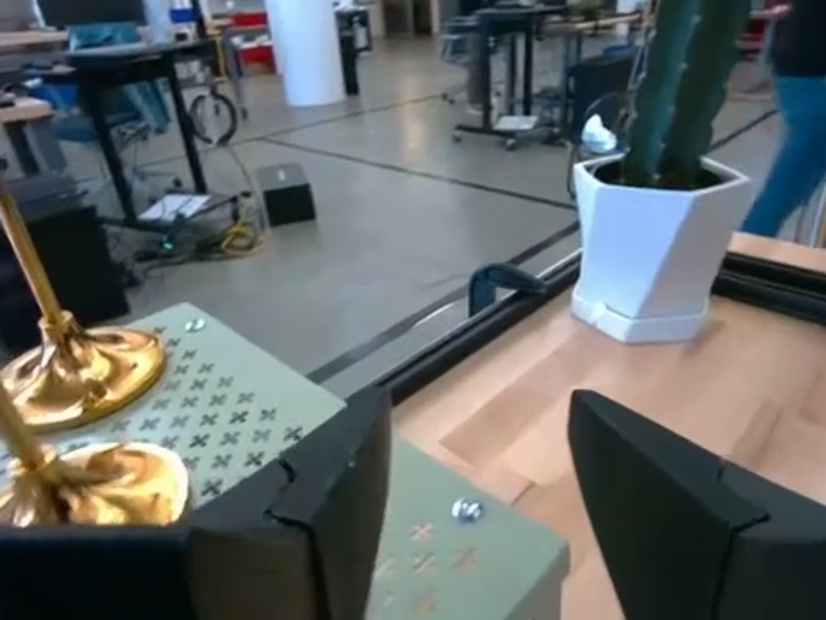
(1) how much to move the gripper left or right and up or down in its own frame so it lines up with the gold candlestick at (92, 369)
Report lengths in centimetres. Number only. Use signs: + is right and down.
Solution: -14.6, 4.1
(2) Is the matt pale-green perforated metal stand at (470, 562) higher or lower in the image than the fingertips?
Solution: lower
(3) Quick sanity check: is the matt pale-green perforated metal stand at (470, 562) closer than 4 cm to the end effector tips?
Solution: no
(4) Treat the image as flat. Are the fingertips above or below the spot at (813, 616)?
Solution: above
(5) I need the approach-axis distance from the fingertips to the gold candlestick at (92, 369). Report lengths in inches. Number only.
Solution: 4.1
